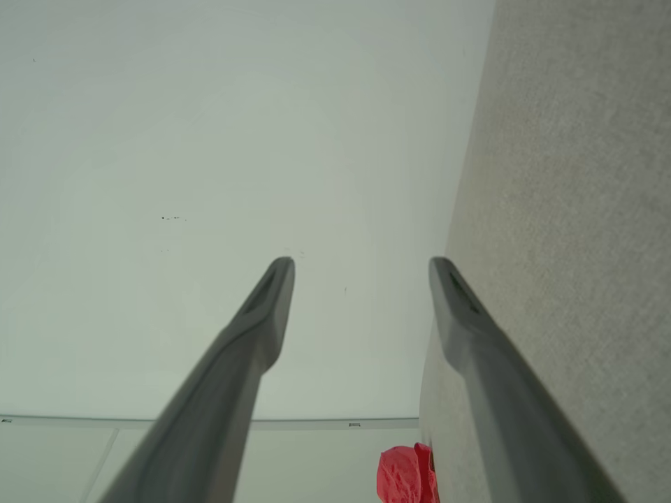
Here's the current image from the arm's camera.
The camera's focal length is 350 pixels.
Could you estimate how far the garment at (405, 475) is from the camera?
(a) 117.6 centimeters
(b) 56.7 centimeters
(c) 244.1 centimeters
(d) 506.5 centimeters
(b) 56.7 centimeters
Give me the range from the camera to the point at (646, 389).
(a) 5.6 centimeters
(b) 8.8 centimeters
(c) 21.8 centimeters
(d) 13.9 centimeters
(d) 13.9 centimeters
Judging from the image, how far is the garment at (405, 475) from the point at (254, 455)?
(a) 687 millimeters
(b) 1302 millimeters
(a) 687 millimeters
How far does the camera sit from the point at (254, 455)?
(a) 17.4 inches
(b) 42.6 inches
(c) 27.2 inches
(b) 42.6 inches
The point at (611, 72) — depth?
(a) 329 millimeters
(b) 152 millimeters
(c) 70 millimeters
(b) 152 millimeters
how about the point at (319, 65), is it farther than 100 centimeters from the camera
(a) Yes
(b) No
(b) No
